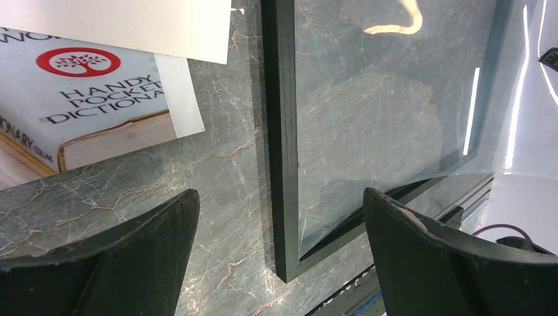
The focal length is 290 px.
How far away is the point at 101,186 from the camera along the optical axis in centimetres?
14.5

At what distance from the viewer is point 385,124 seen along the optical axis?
30.1cm

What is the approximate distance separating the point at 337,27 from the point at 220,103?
0.114 m

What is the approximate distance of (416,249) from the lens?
8.9 centimetres

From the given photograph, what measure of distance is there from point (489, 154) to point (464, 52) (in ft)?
1.070

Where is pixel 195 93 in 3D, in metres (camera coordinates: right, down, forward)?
(-0.051, -0.038, 0.162)

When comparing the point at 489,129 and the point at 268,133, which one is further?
the point at 489,129

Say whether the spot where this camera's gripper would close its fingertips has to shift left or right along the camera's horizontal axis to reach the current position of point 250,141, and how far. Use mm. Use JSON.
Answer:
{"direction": "left", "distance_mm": 21}

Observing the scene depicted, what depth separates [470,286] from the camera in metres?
0.064

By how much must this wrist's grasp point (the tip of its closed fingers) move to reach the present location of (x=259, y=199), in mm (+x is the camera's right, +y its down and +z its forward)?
(-16, 12, 67)

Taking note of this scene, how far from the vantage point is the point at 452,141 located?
439mm

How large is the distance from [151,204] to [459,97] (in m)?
0.433

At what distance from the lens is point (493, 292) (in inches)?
2.25

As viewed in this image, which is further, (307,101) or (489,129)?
(489,129)

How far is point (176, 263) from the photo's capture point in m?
0.116

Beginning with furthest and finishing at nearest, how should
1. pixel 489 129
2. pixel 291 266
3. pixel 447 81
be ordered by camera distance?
pixel 489 129, pixel 447 81, pixel 291 266

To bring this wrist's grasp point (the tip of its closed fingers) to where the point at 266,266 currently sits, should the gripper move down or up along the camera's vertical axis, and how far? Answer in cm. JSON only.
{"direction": "down", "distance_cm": 7.3}

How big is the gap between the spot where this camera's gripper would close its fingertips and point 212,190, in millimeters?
59

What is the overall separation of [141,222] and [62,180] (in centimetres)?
6.8

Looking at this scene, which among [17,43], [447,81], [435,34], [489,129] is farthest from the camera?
[489,129]

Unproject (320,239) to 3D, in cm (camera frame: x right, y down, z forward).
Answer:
(3.5, 7.8, 27.5)

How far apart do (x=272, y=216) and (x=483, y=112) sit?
1.545 feet

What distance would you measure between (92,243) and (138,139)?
0.260ft

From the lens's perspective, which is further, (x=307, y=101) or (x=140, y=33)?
(x=307, y=101)

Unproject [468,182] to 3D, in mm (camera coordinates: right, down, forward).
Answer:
(369, 47, 562)

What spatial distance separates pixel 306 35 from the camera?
0.202m

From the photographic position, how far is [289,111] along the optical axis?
0.199 metres
